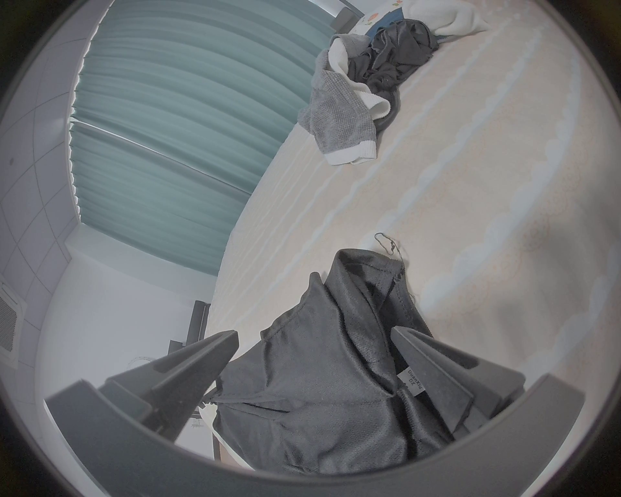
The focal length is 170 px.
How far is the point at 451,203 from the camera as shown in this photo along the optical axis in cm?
10.2

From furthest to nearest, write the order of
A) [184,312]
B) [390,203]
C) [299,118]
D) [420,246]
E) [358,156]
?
[184,312], [299,118], [358,156], [390,203], [420,246]

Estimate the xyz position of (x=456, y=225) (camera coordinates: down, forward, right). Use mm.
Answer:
(-16, 96, 104)

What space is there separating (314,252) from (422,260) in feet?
0.473

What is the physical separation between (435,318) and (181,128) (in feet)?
6.058

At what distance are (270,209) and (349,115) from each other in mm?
378

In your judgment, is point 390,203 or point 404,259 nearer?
point 404,259

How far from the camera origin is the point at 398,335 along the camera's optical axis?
0.265 ft

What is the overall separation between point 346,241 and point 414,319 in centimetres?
10.9

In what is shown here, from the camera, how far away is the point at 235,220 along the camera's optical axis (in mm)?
1832

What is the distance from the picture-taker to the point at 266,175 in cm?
94.5

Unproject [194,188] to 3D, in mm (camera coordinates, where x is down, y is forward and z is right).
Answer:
(-609, 1454, -1185)

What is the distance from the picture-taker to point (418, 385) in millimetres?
78

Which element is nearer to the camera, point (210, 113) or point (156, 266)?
point (210, 113)

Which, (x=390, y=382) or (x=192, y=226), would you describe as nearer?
(x=390, y=382)

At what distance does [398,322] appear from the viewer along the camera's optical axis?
0.108 metres

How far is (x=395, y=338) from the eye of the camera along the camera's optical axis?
8.5 centimetres

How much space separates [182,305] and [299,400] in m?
2.694

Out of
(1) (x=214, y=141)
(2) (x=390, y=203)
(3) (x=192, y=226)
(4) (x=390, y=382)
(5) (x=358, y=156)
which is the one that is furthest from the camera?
(3) (x=192, y=226)

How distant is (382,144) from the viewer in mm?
191

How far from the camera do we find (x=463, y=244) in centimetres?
8.9

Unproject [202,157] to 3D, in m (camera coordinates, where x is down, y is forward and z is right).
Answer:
(-0.828, 1.258, -0.986)
